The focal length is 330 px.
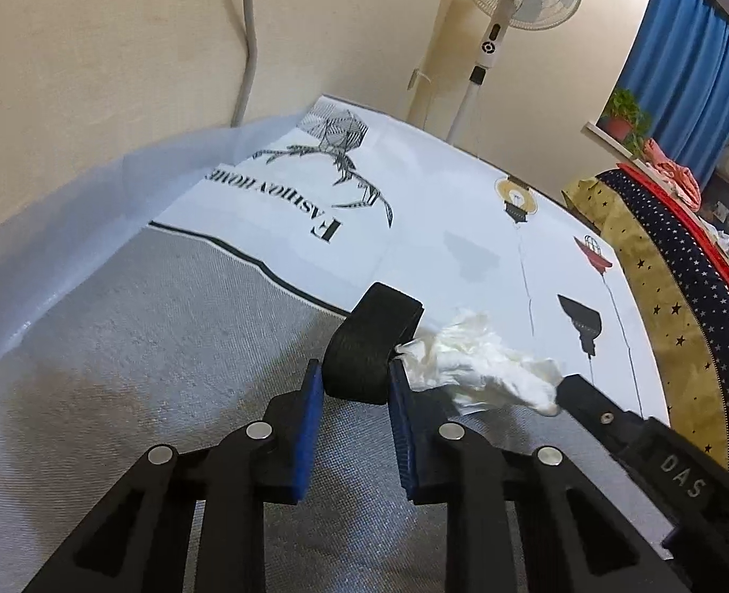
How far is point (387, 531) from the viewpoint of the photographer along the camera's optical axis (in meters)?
0.11

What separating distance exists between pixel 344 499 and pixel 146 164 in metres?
0.23

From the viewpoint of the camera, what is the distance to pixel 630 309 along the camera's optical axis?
297mm

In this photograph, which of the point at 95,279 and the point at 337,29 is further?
the point at 337,29

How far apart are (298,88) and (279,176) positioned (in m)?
0.15

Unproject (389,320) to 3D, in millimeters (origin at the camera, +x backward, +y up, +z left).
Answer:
(-140, -10, -11)

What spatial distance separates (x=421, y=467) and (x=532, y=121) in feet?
4.91

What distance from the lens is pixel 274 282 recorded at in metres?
0.18

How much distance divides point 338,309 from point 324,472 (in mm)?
93

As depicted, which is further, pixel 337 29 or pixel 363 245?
pixel 337 29

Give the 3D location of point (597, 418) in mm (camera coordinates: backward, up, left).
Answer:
(-112, -55, -104)

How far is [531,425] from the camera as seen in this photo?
0.17 metres

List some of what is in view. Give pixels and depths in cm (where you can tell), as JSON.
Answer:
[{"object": "crumpled white tissue", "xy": [479, 365], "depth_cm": 14.3}, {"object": "starred blanket", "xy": [687, 280]}]

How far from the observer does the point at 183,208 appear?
204 mm

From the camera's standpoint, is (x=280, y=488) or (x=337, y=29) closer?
(x=280, y=488)

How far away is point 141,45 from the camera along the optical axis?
11.1 centimetres

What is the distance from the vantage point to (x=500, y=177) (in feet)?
1.25

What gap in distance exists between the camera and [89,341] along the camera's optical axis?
12.3cm
